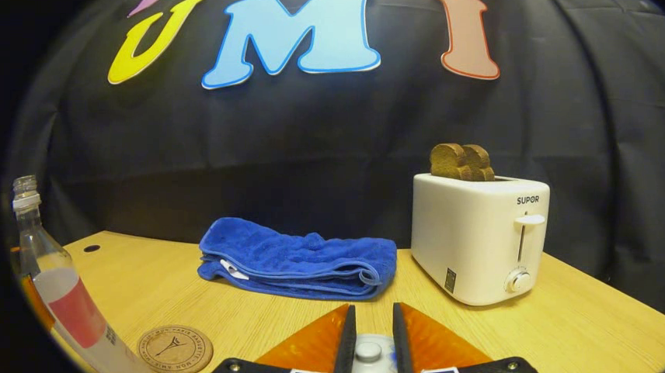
| point <343, 110> range from camera | 424 millimeters |
| point <234, 206> camera distance | 458 millimeters |
| distance camera to point <194, 243> | 483 millimeters |
| more distant: point <348, 11> or point <474, 332> | point <348, 11> |
| proximity winner point <321, 218> vs point <463, 249> | point <463, 249> |
| direct distance point <343, 110>–point <474, 332> | 424 millimeters |
